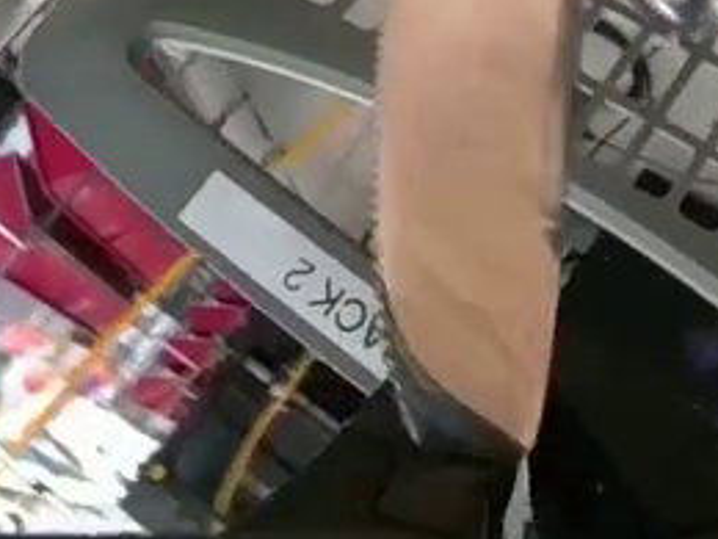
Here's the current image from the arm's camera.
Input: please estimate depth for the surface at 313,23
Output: 19.5 cm.
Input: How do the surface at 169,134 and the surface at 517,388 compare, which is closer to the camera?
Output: The surface at 517,388.
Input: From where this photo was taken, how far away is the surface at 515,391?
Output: 7.4 cm.
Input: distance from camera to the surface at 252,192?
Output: 18.6 cm.
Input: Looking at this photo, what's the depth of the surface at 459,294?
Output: 7.5 cm.
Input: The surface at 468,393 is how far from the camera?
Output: 7.4 cm.
